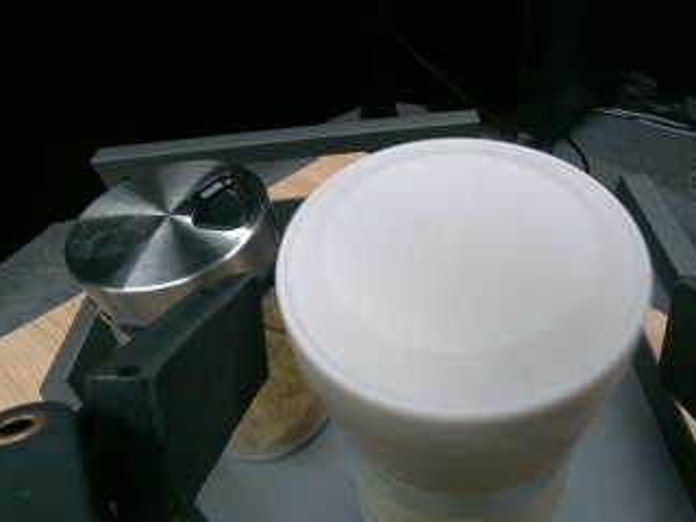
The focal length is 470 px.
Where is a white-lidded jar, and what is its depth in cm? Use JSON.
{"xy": [462, 270], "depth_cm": 8.4}
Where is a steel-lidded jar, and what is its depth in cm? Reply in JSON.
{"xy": [162, 233], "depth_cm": 14.4}
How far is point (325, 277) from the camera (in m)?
0.08
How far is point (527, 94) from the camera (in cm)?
132.5
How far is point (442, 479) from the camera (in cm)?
8.3
